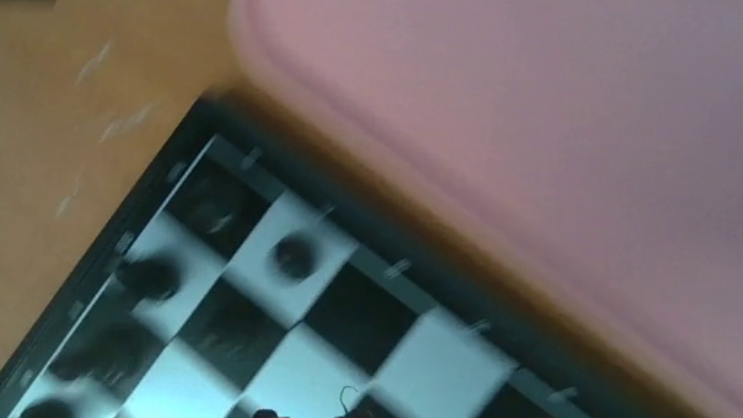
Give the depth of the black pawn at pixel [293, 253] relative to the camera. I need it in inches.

Approximately 7.6 in

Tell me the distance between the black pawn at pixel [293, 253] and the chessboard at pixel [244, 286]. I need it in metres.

Approximately 0.021 m

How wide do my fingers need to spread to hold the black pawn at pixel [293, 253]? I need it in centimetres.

Approximately 1.4 cm

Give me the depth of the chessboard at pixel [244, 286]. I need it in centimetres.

Approximately 19.6 cm

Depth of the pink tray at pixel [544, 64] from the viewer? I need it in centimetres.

Approximately 19.7 cm

